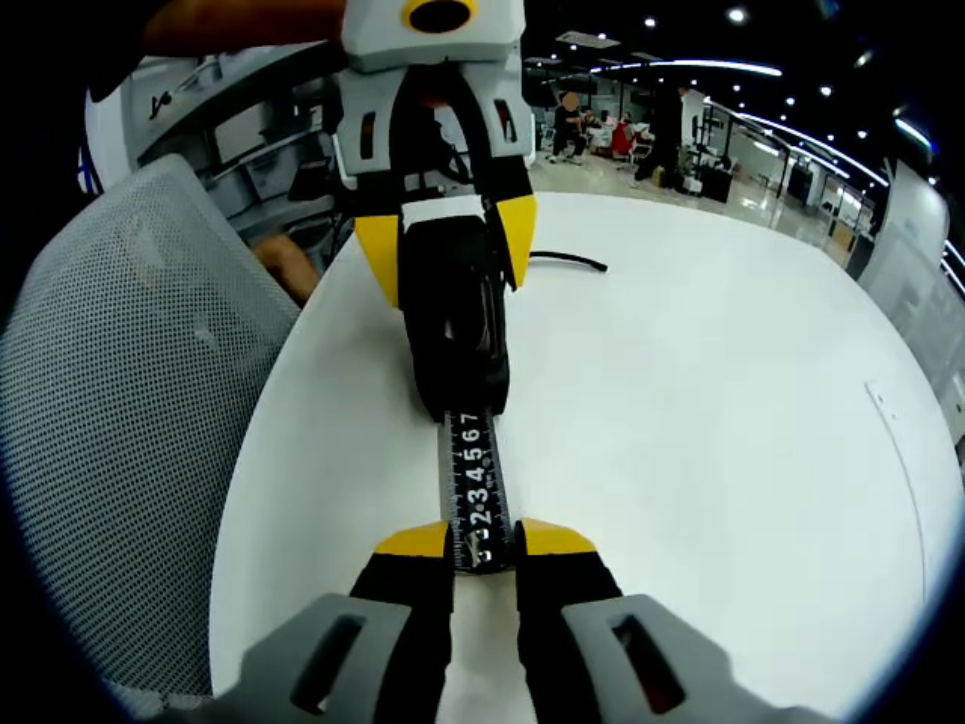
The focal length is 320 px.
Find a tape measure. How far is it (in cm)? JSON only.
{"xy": [480, 524], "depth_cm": 11.5}
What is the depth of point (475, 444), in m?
0.14
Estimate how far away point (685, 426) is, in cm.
15.8
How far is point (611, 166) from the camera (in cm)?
374.3
